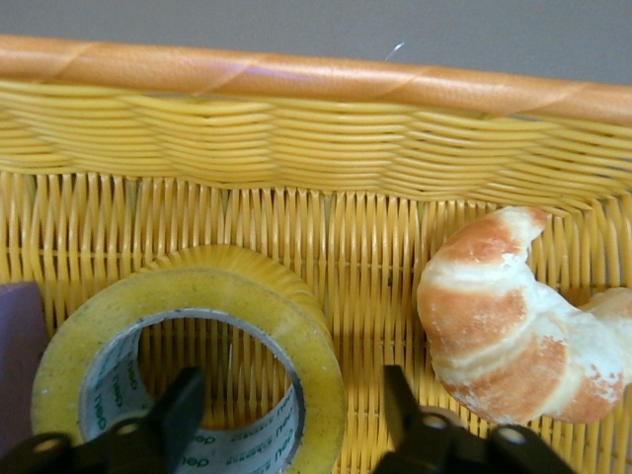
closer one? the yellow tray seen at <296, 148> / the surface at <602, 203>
yellow tray seen at <296, 148>
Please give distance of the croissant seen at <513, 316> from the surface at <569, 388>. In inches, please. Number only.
1.4
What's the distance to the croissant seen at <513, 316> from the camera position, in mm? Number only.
144
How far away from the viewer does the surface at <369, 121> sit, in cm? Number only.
12.0
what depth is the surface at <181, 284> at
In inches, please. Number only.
5.1
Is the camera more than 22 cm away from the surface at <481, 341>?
no
